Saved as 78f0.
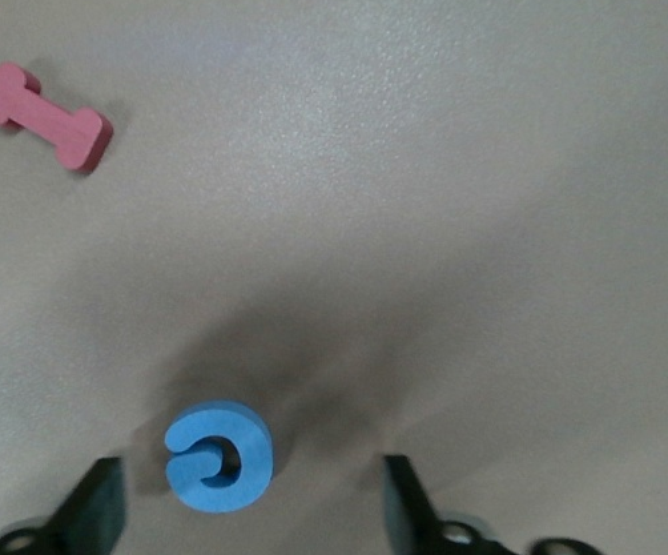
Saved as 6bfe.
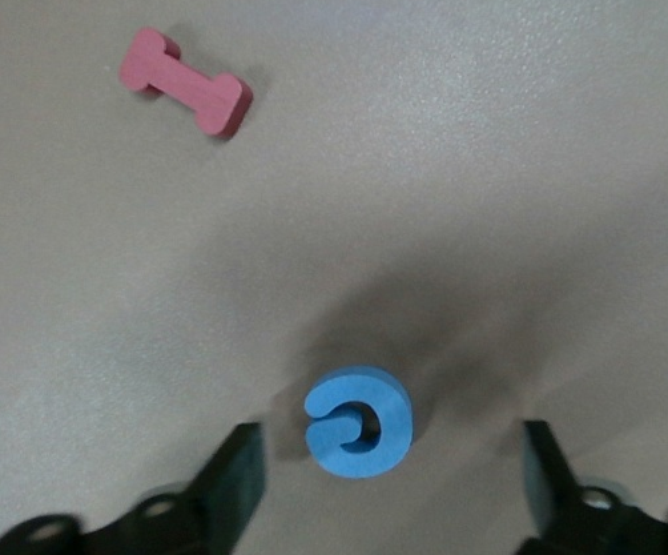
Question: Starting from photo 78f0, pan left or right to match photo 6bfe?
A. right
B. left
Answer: B. left

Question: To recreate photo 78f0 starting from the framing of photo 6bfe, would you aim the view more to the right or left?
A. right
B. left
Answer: A. right

